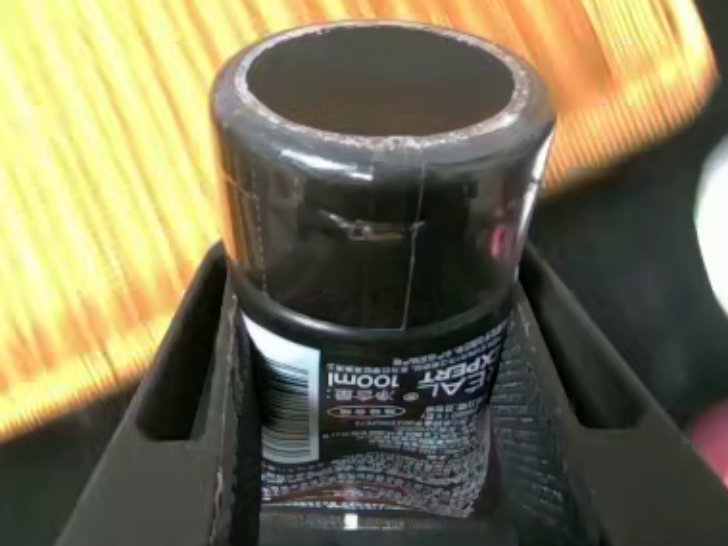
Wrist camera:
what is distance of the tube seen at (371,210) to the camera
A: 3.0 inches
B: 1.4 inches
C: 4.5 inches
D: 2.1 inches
A
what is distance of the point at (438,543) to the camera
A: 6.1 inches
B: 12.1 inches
B
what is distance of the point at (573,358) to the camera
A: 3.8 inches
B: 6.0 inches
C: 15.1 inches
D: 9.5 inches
A
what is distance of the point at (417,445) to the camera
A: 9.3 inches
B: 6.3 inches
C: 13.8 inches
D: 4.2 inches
D
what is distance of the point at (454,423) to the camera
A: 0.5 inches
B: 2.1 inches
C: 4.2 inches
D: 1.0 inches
C
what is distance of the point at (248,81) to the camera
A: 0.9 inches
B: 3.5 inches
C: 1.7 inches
B
